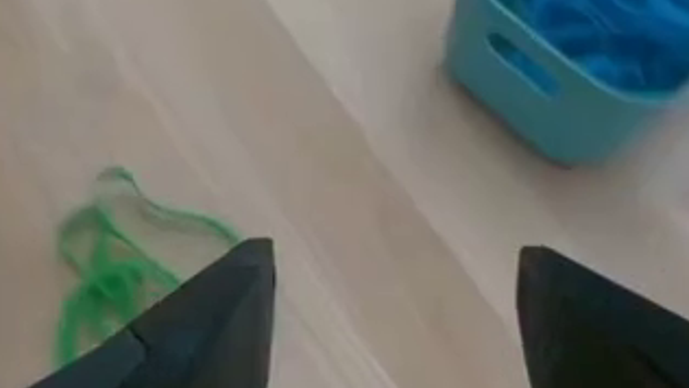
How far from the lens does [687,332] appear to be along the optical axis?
7.8cm

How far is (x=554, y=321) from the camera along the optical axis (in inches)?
3.66

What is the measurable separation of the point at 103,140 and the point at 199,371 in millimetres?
222

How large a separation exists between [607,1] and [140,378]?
0.970 feet

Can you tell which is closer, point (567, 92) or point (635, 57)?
point (567, 92)

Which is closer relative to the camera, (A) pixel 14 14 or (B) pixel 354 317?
(B) pixel 354 317

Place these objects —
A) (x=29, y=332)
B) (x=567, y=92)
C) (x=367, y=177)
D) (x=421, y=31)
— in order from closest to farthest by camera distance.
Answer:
(x=29, y=332), (x=567, y=92), (x=367, y=177), (x=421, y=31)

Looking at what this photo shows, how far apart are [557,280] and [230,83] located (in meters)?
0.22

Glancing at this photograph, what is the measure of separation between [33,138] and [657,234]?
250mm

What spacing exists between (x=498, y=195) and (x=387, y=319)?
74 millimetres

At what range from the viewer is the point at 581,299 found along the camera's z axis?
8.7cm

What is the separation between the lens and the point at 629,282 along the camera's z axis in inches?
10.92

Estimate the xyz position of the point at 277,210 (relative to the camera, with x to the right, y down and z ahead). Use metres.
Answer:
(-0.025, 0.006, 0.268)

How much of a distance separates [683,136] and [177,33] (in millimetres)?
232

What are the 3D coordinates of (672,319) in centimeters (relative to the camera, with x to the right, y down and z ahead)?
(3.7, 1.4, 8.1)

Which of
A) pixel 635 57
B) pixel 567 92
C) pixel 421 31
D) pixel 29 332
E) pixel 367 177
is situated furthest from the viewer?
pixel 421 31

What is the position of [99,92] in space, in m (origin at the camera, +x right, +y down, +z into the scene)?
(-0.099, -0.041, 0.282)

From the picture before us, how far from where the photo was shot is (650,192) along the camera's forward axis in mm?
302

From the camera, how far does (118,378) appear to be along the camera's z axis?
6.4 centimetres

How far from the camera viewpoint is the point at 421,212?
27.8 cm

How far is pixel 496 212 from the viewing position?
28.4 cm

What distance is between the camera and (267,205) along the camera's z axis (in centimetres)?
26.8
